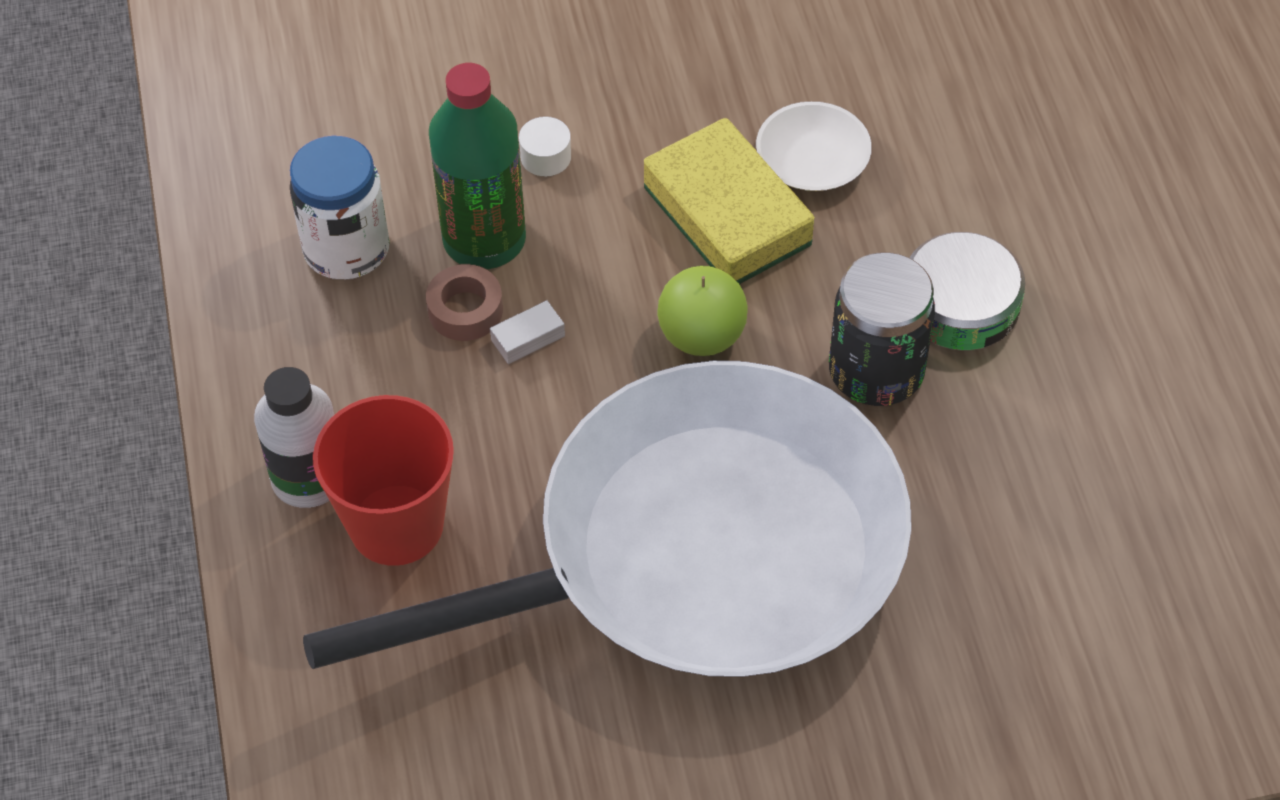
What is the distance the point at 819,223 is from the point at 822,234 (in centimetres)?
1.0

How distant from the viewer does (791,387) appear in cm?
158.2

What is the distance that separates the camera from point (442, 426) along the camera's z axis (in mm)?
1505

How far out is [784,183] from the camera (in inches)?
66.50

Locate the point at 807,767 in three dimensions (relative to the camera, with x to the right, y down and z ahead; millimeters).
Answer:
(106, 232, 1467)

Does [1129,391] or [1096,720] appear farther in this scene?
[1129,391]

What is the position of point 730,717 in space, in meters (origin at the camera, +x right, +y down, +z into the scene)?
(0.058, 0.203, 1.486)

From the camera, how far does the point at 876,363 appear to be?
61.80 inches

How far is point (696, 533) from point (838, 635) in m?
0.13

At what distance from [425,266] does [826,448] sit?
1.079 feet

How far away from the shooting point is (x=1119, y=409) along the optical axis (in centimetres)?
161.5

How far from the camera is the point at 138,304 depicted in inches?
108.44

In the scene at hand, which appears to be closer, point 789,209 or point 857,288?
point 857,288

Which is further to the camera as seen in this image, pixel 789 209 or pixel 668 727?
pixel 789 209

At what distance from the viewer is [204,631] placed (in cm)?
250.9

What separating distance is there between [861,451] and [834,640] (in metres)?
0.15

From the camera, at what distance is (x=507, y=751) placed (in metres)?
1.47

